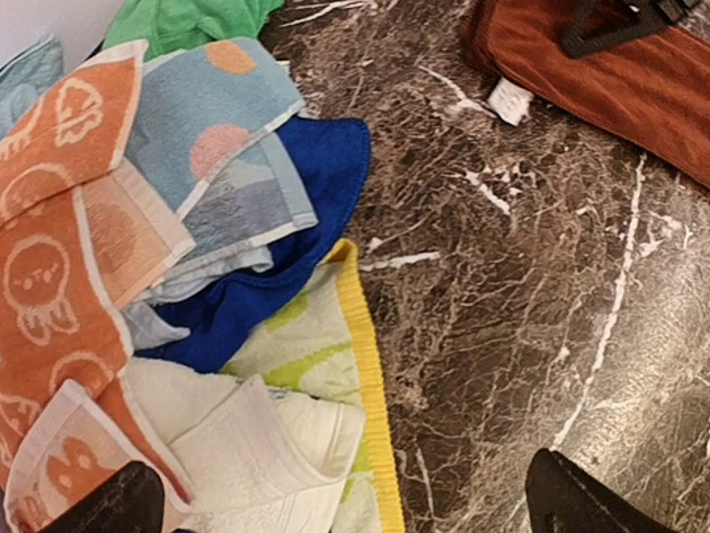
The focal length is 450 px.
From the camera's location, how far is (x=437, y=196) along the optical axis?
289 millimetres

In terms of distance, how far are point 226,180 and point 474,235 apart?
0.16 metres

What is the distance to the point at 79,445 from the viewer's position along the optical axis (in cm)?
20.8

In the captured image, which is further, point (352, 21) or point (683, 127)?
point (352, 21)

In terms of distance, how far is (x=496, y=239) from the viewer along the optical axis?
0.914ft

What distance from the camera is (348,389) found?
267 mm

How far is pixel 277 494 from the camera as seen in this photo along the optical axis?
22.6 centimetres

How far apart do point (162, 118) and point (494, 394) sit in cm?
27.2

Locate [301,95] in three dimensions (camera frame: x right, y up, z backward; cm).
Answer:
(-3.8, 12.2, -30.5)

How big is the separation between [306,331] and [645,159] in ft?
0.87

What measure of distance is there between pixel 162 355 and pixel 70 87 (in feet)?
0.61

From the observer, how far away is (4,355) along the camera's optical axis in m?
0.21

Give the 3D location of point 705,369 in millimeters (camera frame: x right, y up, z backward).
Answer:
(241, -72, -239)

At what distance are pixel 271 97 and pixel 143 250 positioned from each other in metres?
0.14

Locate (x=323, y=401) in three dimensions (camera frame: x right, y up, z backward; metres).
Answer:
(-0.018, -0.079, -0.256)

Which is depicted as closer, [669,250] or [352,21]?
[669,250]

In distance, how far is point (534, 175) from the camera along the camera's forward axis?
284 millimetres

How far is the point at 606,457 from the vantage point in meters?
0.24

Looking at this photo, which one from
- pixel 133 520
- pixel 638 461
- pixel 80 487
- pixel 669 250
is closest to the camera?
pixel 133 520

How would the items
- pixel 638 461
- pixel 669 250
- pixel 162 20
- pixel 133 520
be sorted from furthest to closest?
1. pixel 162 20
2. pixel 669 250
3. pixel 638 461
4. pixel 133 520

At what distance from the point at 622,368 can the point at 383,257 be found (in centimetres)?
17.3

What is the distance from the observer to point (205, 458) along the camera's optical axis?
232 millimetres

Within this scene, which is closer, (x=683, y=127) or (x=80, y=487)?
(x=80, y=487)
